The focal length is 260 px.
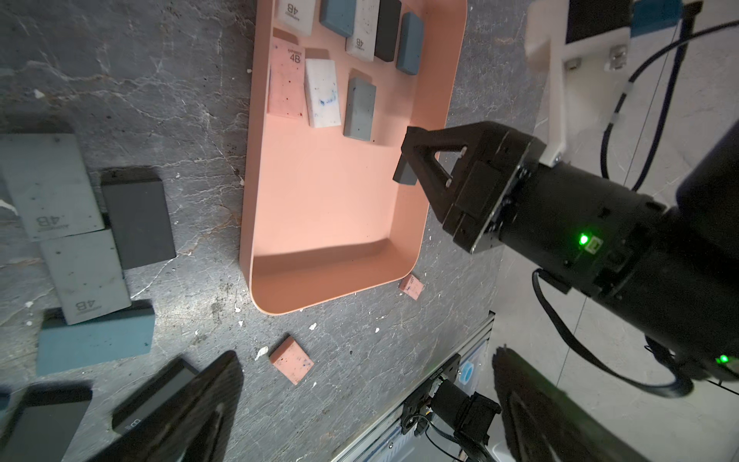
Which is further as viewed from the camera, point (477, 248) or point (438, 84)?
point (438, 84)

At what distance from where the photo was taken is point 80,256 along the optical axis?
0.128 m

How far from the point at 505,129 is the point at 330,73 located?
0.128m

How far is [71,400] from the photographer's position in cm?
14.1

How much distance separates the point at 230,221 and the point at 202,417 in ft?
0.420

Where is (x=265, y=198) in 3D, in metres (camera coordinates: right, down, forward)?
(-0.076, -0.015, 0.191)

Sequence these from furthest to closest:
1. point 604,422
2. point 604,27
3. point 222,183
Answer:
1. point 604,422
2. point 222,183
3. point 604,27

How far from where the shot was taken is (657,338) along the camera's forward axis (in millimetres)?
119

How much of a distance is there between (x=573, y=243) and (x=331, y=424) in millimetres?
331

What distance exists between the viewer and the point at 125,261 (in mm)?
141

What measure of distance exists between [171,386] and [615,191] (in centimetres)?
28.0

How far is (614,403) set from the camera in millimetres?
562

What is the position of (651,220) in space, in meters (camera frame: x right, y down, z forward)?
(0.124, 0.000, 0.113)

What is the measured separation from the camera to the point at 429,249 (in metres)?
0.383

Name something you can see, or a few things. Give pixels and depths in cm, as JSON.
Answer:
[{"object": "desk", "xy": [160, 99], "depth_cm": 14.1}]

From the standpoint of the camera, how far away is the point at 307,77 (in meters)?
0.182

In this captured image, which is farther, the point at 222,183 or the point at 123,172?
the point at 222,183

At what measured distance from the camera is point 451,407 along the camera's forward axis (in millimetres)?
474
